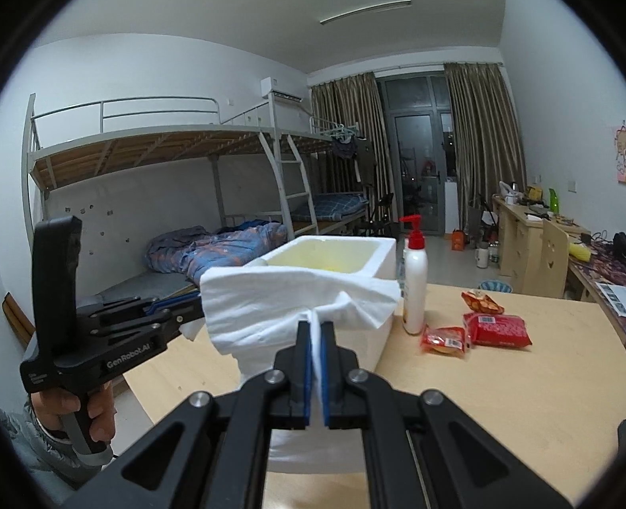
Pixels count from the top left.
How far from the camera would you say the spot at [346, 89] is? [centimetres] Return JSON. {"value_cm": 327}
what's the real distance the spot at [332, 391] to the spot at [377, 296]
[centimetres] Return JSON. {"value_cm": 7}
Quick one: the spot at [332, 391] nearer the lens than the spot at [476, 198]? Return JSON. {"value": true}
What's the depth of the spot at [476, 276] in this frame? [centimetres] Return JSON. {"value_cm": 202}
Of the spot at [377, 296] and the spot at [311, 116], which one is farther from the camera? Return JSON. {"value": "spot at [311, 116]"}
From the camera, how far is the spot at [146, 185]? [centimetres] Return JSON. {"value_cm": 184}
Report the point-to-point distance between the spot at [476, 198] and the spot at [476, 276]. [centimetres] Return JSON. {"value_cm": 131}
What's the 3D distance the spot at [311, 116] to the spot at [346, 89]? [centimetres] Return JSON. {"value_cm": 80}
